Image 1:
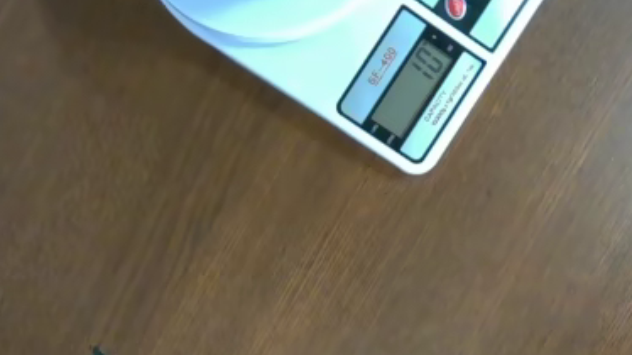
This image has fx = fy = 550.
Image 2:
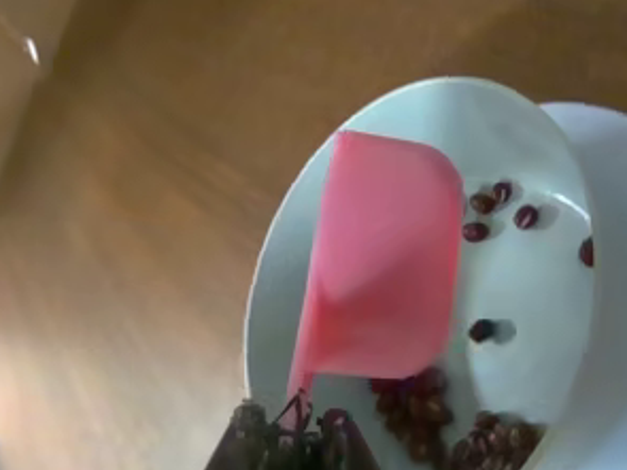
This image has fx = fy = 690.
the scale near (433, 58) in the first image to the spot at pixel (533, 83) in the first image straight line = 62 mm
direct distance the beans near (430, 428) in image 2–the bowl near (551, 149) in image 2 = 93 mm
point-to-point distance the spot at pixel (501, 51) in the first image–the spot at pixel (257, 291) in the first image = 192 mm
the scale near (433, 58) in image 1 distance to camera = 295 mm
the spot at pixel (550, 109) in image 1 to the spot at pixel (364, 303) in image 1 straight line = 154 mm
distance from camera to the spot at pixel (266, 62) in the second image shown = 444 mm
